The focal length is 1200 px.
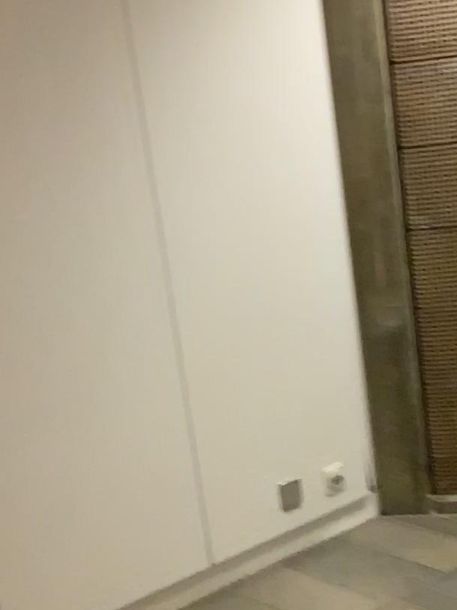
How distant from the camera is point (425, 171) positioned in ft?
12.0

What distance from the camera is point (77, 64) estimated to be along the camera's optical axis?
3135mm

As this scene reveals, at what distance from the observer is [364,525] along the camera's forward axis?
3.84 metres

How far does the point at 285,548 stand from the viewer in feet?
12.0

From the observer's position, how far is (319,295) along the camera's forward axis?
368 centimetres

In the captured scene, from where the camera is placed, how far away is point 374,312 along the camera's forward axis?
12.4 feet

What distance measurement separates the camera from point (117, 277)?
3.25 meters

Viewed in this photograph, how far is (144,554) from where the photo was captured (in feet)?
11.0

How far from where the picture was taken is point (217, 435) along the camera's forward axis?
3491 mm

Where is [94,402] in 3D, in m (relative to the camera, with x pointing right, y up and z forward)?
(-0.36, -0.26, 3.23)
